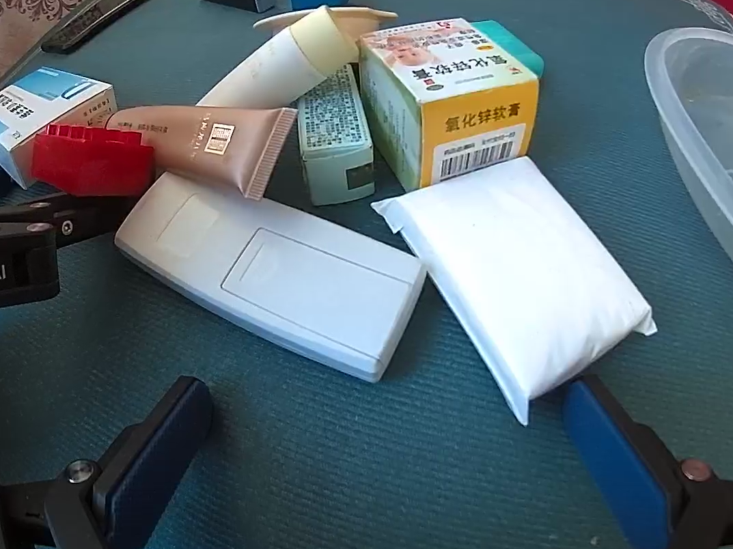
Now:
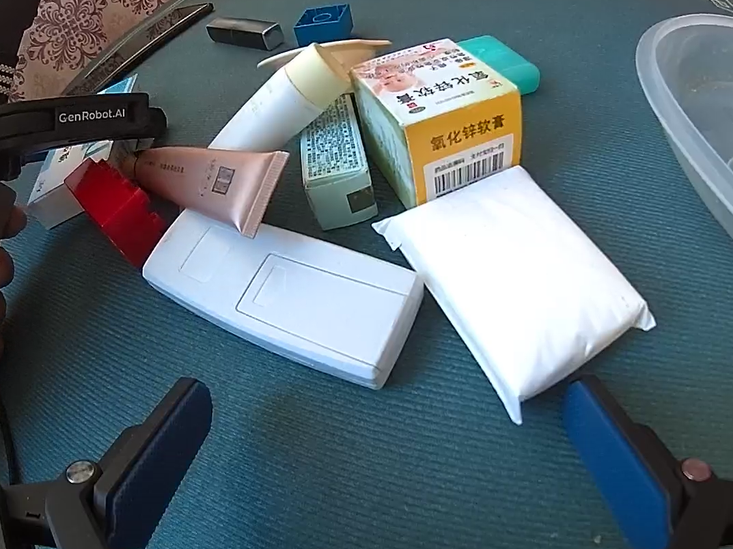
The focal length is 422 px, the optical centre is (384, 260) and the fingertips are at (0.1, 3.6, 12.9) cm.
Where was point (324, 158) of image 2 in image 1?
[324, 128]
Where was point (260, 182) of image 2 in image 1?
[264, 142]
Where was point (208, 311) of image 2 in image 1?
[187, 287]
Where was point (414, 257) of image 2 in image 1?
[417, 241]
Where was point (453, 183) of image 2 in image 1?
[459, 168]
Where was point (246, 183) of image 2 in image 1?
[248, 142]
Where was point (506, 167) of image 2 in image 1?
[513, 157]
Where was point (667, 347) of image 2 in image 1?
[660, 352]
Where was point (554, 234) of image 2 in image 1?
[562, 230]
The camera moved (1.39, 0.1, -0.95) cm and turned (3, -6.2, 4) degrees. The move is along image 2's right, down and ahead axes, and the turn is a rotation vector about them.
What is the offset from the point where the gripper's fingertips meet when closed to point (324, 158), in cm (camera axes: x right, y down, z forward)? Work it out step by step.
Match in image 1: (324, 128)
Lens distortion: small
With the camera's turn undone = (324, 128) rotated by (-3, 6.2, -4) degrees = (363, 156)
Parallax in x = 363 - 324 = 39 px
Pixels from centre = 363 - 384 = -21 px
Depth = (focal length × move right - pixels from centre × move ahead) / parallax = (422 × 1.39 - (-21) × (-0.95)) / 39 = (586.58 - 19.95) / 39 = 566.63 / 39 = 14.5 cm
Right of the camera = (x - centre x) × depth / focal length = (324 - 384) × 14.5 / 422 = -2.1 cm
Down from the camera = (y - centre y) × depth / focal length = (158 - 260) × 14.5 / 422 = -3.5 cm
From the fingertips = (right, down, depth) - fingertips = (-2.1, -3.5, 14.5) - (0.1, 3.6, 12.9) = (-2.2, -7.1, 1.6) cm
Would the fingertips close on that exact spot? no
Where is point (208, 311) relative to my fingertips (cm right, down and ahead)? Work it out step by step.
Match in image 1: (187, 287)
Lens distortion: large, but it has little effect on this depth
With the camera's turn undone = (187, 287) rotated by (-3, 6.2, -4) degrees = (242, 319)
Parallax in x = 242 - 208 = 34 px
Pixels from centre = 242 - 384 = -142 px
Depth = (focal length × move right - pixels from centre × move ahead) / parallax = (422 × 1.39 - (-142) × (-0.95)) / 34 = (586.58 - 134.9) / 34 = 451.68 / 34 = 13.3 cm
Right of the camera ≈ -6.0 cm
Down from the camera ≈ 1.7 cm
From the fingertips = (right, down, depth) - fingertips = (-6.0, 1.7, 13.3) - (0.1, 3.6, 12.9) = (-6.1, -1.9, 0.4) cm
Would the fingertips close on that exact spot? no
